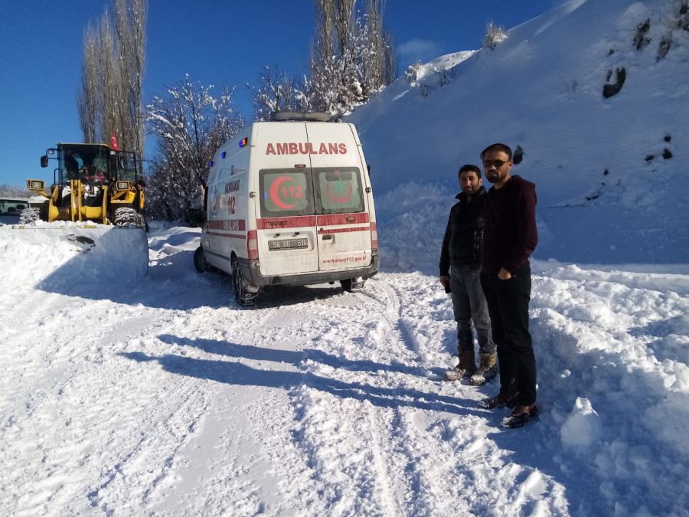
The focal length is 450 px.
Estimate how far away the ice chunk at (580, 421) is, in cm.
286.7
